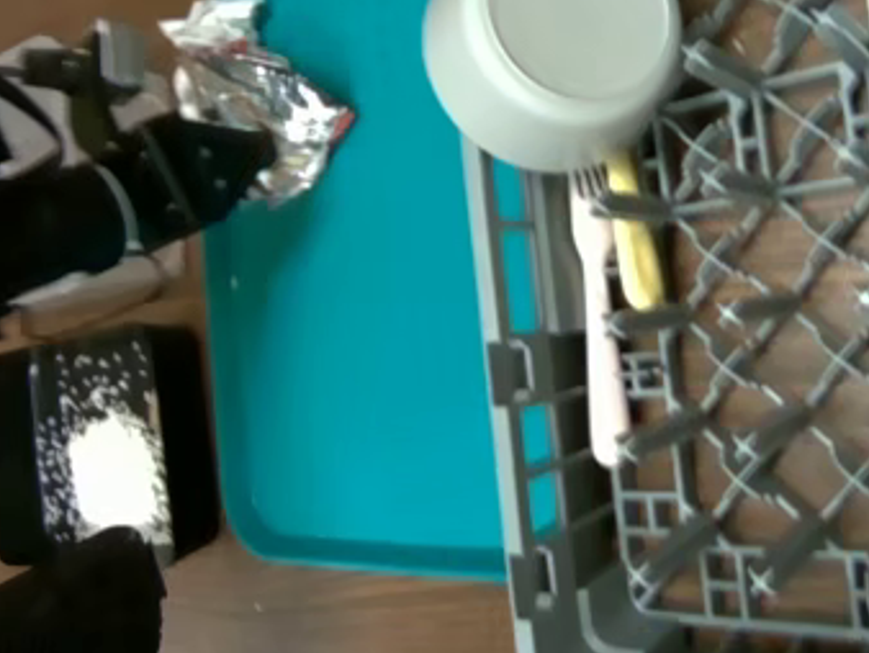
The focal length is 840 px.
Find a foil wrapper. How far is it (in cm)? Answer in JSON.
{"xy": [237, 83], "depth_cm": 55.3}
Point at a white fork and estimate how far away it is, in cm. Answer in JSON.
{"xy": [610, 410], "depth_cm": 41.9}
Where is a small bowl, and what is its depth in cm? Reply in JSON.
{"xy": [551, 19], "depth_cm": 34.8}
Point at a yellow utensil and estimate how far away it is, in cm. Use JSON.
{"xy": [638, 255], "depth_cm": 40.6}
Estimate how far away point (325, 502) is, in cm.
57.2
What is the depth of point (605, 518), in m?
0.433
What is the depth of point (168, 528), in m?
0.610
